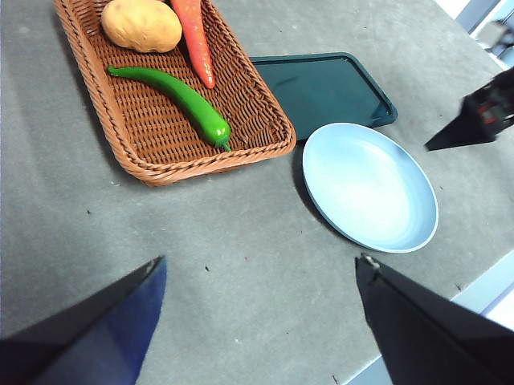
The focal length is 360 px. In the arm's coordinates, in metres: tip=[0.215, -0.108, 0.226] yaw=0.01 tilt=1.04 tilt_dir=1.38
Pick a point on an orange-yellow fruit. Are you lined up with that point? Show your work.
Orange-yellow fruit: pixel (141, 25)
Where the gripper would land, going straight down: (180, 380)
Offset right in the image ~ -0.101 m
Offset up in the image ~ 0.356 m
Image right, in the arm's axes = (cos(yaw), sin(yaw)) = (cos(0.01), sin(0.01)) = (1.000, 0.010)
Image up, in the arm's axes = (-sin(yaw), cos(yaw)) = (-0.010, 1.000)
Move = offset right * image right + offset up * image up = -0.101 * (1.000, 0.010) + 0.356 * (-0.010, 1.000) = (-0.105, 0.355) m
Target = tip + move = (0.215, -0.108) + (-0.105, 0.355) = (0.110, 0.247) m
Distance to move = sqrt((-0.105)**2 + 0.355**2) = 0.370 m
Lined up (within 0.02 m)? 0.370 >= 0.02, so no
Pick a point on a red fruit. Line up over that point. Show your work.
Red fruit: pixel (197, 41)
Where the gripper would land, going straight down: (180, 380)
Offset right in the image ~ -0.037 m (measured in the arm's xy plane; from this camera angle, the point appears right of the landing spot)
Offset up in the image ~ 0.376 m
Image right, in the arm's axes = (cos(yaw), sin(yaw)) = (cos(0.01), sin(0.01)) = (1.000, 0.010)
Image up, in the arm's axes = (-sin(yaw), cos(yaw)) = (-0.010, 1.000)
Move = offset right * image right + offset up * image up = -0.037 * (1.000, 0.010) + 0.376 * (-0.010, 1.000) = (-0.041, 0.376) m
Target = tip + move = (0.215, -0.108) + (-0.041, 0.376) = (0.174, 0.268) m
Distance to move = sqrt((-0.041)**2 + 0.376**2) = 0.378 m
Lined up already (within 0.02 m)? 0.378 >= 0.02, so no
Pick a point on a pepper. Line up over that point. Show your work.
Pepper: pixel (173, 96)
Where the gripper would land, going straight down: (180, 380)
Offset right in the image ~ -0.052 m
Offset up in the image ~ 0.289 m
Image right, in the arm's axes = (cos(yaw), sin(yaw)) = (cos(0.01), sin(0.01)) = (1.000, 0.010)
Image up, in the arm's axes = (-sin(yaw), cos(yaw)) = (-0.010, 1.000)
Move = offset right * image right + offset up * image up = -0.052 * (1.000, 0.010) + 0.289 * (-0.010, 1.000) = (-0.055, 0.288) m
Target = tip + move = (0.215, -0.108) + (-0.055, 0.288) = (0.160, 0.180) m
Distance to move = sqrt((-0.055)**2 + 0.288**2) = 0.293 m
Lined up already (within 0.02 m)? 0.293 >= 0.02, so no
